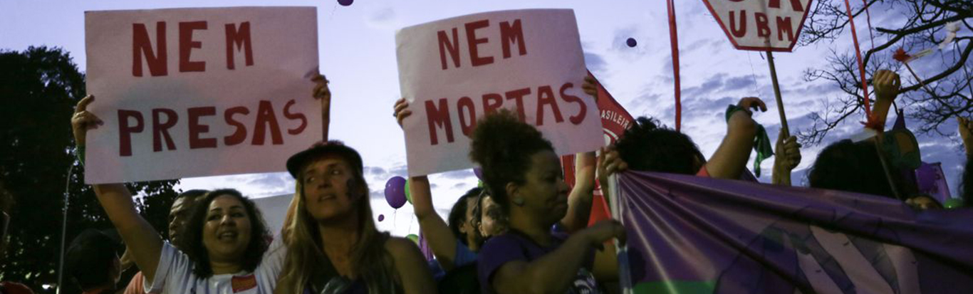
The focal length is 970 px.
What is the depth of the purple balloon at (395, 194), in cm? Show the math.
Edges: (396, 176), (395, 208)
Actual size: about 36.7 cm
Apparent size = sqrt((396 - 395)^2 + (208 - 176)^2) = 32 px
Distance from the camera = focal length * actual size / apparent size = 970 * 36.7 / 32 = 1112.5 cm
